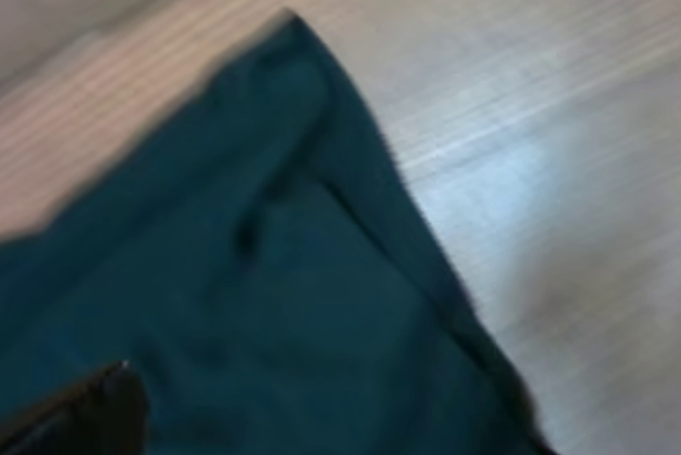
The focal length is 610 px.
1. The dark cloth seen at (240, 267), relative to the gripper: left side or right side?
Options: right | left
left
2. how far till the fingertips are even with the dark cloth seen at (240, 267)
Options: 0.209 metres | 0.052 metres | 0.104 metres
0.209 metres
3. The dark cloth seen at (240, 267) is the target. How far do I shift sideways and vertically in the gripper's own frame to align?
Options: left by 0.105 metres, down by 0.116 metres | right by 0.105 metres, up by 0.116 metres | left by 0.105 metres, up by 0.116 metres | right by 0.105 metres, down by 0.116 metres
left by 0.105 metres, down by 0.116 metres
